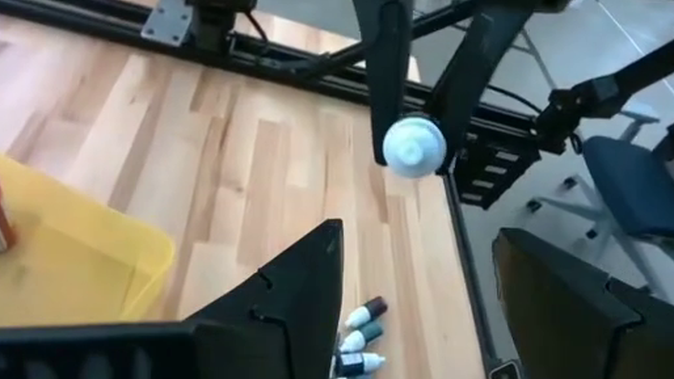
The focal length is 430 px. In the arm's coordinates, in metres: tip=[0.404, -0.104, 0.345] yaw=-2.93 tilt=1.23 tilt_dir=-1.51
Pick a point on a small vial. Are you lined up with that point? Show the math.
Small vial: at (369, 312)
Going straight down, the gripper lands: below the picture
Offset right in the picture ~ 0.097 m
Offset up in the picture ~ 0.159 m
Picture right, in the arm's axes = (cos(yaw), sin(yaw)) = (cos(-2.93), sin(-2.93)) = (-0.978, -0.210)
Picture up, in the arm's axes = (-sin(yaw), cos(yaw)) = (0.210, -0.978)
Move = offset right * picture right + offset up * picture up = 0.097 * (-0.978, -0.210) + 0.159 * (0.210, -0.978) = (-0.061, -0.176) m
Goal = tip + move = (0.404, -0.104) + (-0.061, -0.176) = (0.343, -0.280) m
Distance to move = sqrt((-0.061)**2 + (-0.176)**2) = 0.186 m
Lined up (within 0.02 m)? 0.186 >= 0.02, so no
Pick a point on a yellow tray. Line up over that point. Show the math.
Yellow tray: at (80, 274)
Going straight down, the gripper lands: below the picture
Offset right in the picture ~ -0.168 m
Offset up in the picture ~ 0.146 m
Picture right, in the arm's axes = (cos(yaw), sin(yaw)) = (cos(-2.93), sin(-2.93)) = (-0.978, -0.210)
Picture up, in the arm's axes = (-sin(yaw), cos(yaw)) = (0.210, -0.978)
Move = offset right * picture right + offset up * picture up = -0.168 * (-0.978, -0.210) + 0.146 * (0.210, -0.978) = (0.195, -0.108) m
Goal = tip + move = (0.404, -0.104) + (0.195, -0.108) = (0.599, -0.212) m
Distance to move = sqrt(0.195**2 + (-0.108)**2) = 0.223 m
Lined up already (within 0.02 m)? 0.223 >= 0.02, so no
